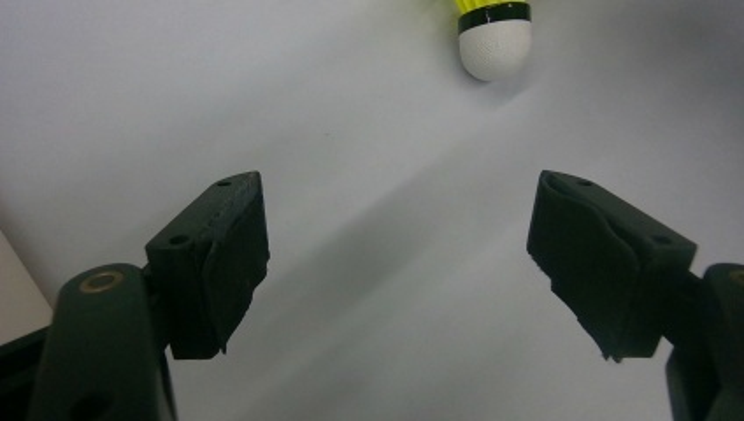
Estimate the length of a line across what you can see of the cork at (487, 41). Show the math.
True size ≈ 2.6 cm
Opposite edges: (458, 41), (530, 41)
Size in pixels = 530 − 458 = 72 px
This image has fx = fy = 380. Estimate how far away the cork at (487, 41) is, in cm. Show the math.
Distance from the camera = focal length × true size / size in pixels = 380 × 2.6 / 72 = 13.7 cm
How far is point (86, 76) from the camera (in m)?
0.141
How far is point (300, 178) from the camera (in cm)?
14.3
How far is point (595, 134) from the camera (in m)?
0.158
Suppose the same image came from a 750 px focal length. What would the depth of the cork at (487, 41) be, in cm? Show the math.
Distance from the camera = focal length × true size / size in pixels = 750 × 2.6 / 72 = 27.1 cm
